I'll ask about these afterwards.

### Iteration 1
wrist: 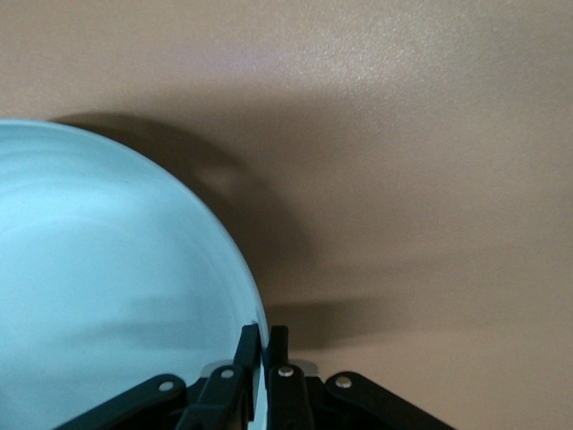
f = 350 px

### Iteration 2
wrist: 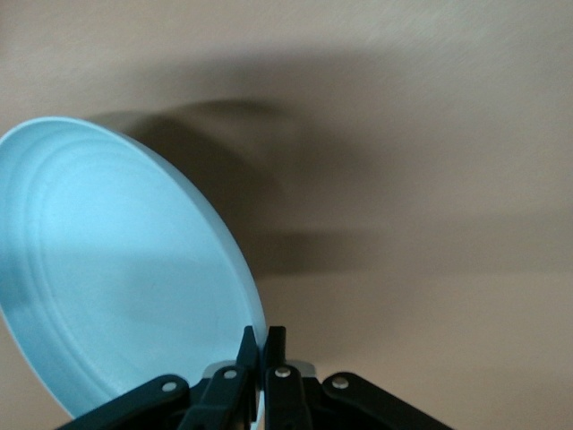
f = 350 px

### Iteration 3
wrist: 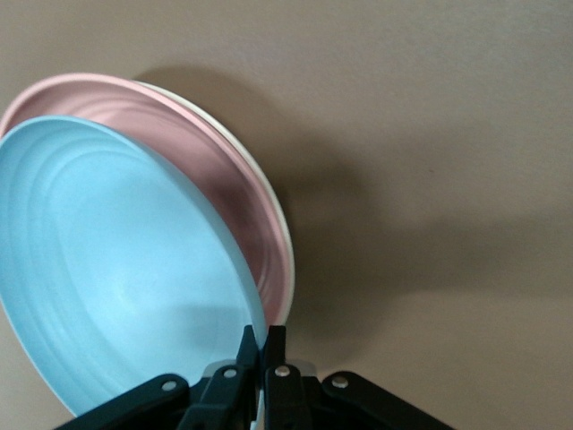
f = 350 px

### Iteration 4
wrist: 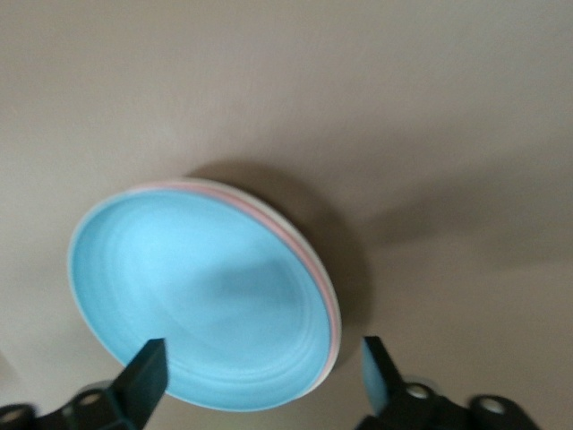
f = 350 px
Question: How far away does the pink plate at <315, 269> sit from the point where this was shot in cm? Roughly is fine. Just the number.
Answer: 20

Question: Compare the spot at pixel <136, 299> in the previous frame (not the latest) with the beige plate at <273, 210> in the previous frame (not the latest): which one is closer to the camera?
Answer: beige plate at <273, 210> in the previous frame (not the latest)

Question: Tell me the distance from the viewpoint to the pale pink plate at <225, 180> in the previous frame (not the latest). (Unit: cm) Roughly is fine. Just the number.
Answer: 19

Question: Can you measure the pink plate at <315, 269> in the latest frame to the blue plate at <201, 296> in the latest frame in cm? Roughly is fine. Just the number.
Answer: 10

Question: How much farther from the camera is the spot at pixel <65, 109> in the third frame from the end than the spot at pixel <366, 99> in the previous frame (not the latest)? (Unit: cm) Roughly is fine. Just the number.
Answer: 5

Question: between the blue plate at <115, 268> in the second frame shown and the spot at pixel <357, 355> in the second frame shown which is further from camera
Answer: spot at pixel <357, 355> in the second frame shown

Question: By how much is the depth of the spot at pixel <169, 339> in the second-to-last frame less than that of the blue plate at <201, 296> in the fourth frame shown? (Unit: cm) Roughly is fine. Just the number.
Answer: 5

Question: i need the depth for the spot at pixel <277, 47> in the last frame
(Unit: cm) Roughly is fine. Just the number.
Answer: 20

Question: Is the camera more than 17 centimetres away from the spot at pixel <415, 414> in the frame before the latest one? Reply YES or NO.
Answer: NO

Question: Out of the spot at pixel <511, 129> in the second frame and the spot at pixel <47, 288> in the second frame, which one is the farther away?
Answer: spot at pixel <47, 288> in the second frame

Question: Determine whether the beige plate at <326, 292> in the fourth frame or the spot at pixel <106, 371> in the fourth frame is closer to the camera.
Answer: beige plate at <326, 292> in the fourth frame

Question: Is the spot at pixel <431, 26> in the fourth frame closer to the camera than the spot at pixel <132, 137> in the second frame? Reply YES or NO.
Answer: YES

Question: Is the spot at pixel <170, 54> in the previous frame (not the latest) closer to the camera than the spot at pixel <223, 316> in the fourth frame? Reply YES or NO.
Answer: YES

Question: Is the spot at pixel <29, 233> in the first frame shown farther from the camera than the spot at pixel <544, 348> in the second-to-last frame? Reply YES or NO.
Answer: NO

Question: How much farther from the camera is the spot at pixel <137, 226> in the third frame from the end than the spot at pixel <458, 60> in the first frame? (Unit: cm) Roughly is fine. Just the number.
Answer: 6

